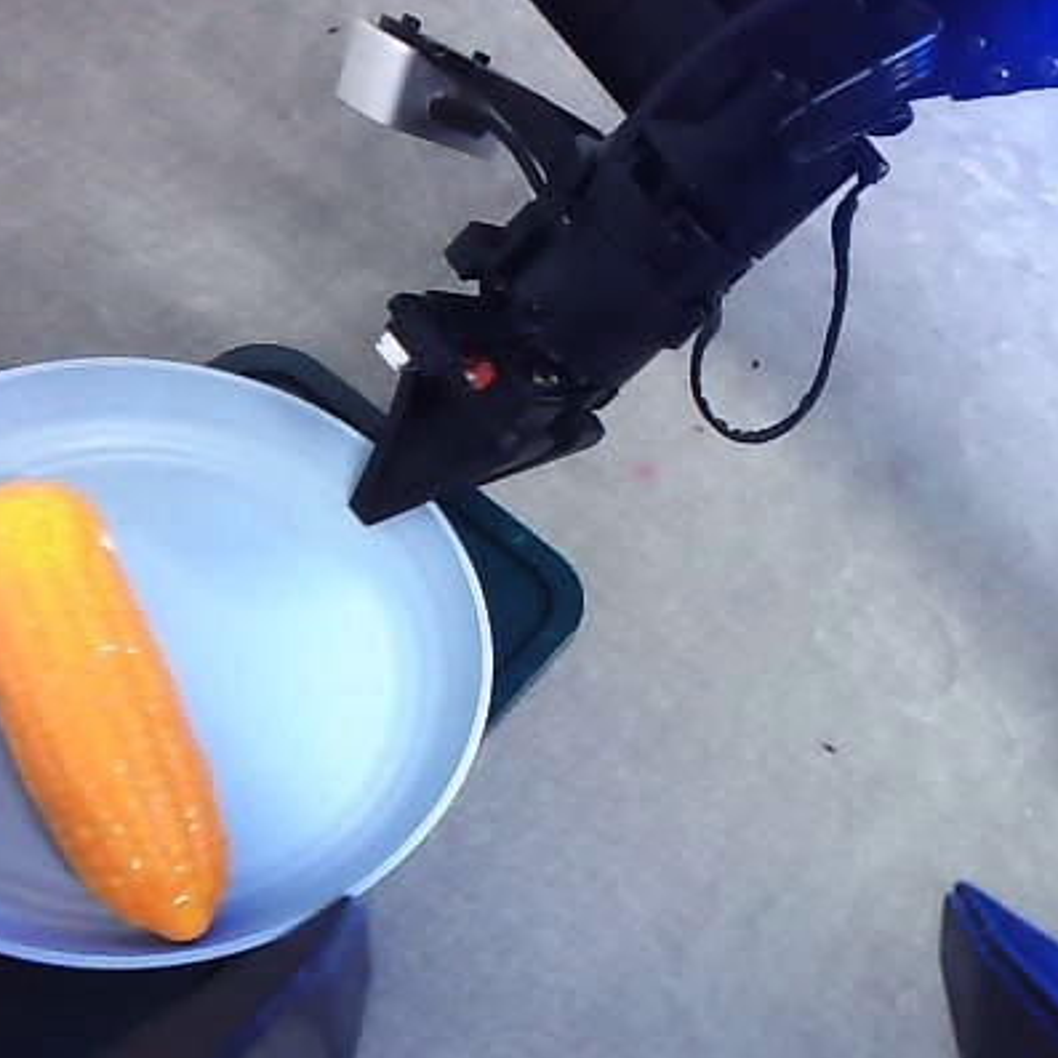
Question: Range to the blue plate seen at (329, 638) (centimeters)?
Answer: 40.3

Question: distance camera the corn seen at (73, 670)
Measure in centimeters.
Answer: 33.0

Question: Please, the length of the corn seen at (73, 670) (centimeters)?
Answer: 14.0

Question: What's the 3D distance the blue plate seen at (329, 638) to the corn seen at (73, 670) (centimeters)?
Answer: 8.8

